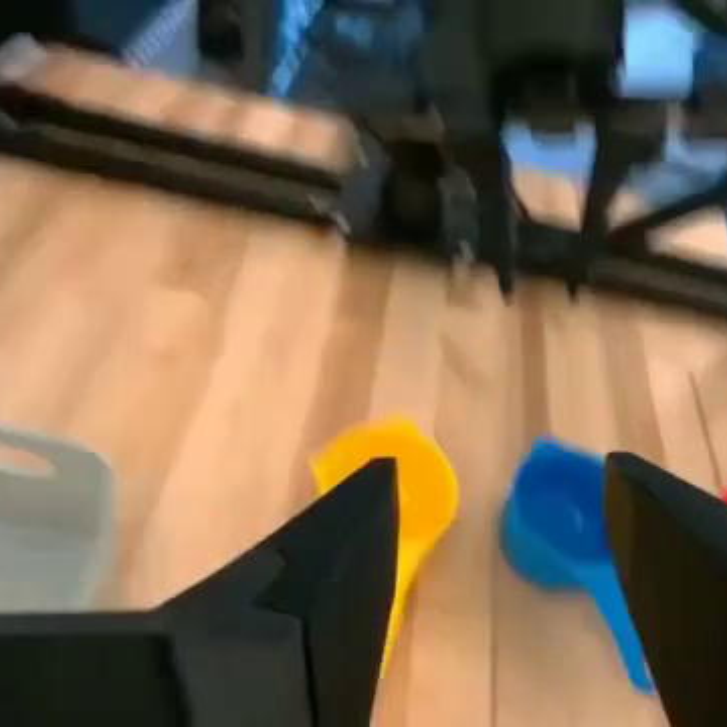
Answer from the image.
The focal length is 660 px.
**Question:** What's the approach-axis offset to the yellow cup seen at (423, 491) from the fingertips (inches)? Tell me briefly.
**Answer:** The yellow cup seen at (423, 491): 9.2 inches.

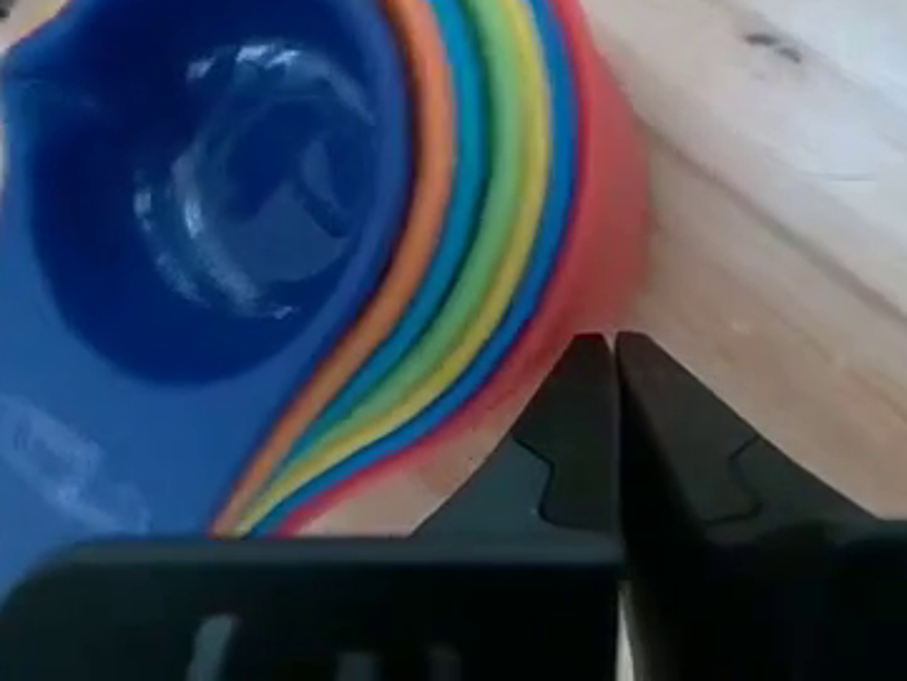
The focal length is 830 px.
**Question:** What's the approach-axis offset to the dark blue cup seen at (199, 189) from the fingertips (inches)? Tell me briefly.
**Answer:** The dark blue cup seen at (199, 189): 0.2 inches.

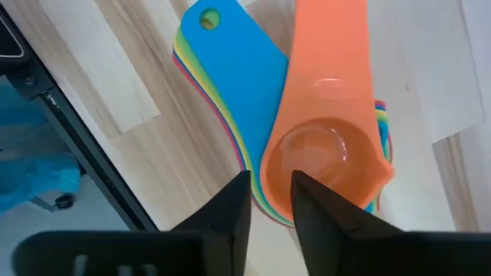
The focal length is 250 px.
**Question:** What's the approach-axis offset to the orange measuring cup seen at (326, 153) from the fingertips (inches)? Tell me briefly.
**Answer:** The orange measuring cup seen at (326, 153): 0.8 inches.

